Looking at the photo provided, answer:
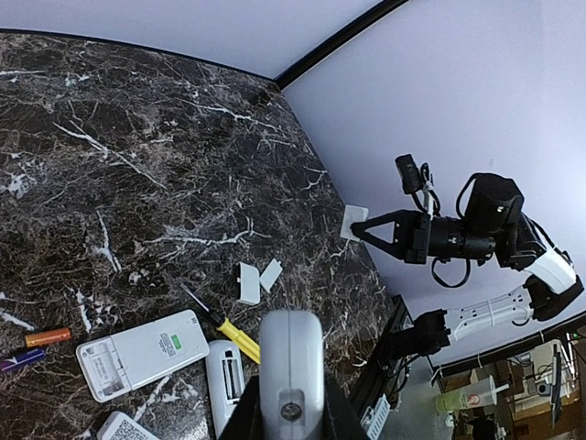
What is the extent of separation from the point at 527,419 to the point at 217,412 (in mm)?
6484

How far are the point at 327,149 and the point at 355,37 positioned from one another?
13.64 inches

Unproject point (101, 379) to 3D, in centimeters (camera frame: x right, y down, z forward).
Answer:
(-16.0, 13.7, 21.7)

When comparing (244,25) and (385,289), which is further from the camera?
(385,289)

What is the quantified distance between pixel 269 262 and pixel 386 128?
0.528 meters

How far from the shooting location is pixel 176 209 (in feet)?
1.274

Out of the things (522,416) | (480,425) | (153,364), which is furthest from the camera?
(522,416)

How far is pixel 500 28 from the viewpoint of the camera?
568 millimetres

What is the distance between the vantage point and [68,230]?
0.263 meters

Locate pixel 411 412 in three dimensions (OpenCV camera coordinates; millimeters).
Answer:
(306, 461, 623)

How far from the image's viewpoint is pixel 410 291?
2.761ft

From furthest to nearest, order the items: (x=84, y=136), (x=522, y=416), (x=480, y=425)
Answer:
(x=522, y=416), (x=480, y=425), (x=84, y=136)

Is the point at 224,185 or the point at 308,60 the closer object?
the point at 224,185

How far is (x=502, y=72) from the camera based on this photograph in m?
0.598

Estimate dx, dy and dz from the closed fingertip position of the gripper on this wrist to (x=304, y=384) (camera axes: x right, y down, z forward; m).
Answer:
(0.002, -0.015, -0.023)

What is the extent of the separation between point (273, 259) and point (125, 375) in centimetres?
29.8

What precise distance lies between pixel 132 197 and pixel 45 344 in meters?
0.196

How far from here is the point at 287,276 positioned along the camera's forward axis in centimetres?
50.6

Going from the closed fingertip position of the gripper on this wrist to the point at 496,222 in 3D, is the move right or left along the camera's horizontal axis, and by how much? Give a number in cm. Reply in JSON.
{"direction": "right", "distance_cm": 26.2}

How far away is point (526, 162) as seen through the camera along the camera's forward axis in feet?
2.014

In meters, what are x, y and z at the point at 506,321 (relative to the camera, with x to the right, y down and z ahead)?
(0.446, 0.201, 0.502)

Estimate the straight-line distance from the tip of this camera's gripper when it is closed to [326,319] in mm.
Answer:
460

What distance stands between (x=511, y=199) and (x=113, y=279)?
1.494 ft

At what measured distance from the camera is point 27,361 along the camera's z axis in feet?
0.585

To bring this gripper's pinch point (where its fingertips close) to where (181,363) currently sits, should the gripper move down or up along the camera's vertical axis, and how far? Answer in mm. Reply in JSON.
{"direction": "down", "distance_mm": 88}

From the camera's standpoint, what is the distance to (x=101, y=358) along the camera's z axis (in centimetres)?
22.6

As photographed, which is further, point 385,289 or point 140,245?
point 385,289
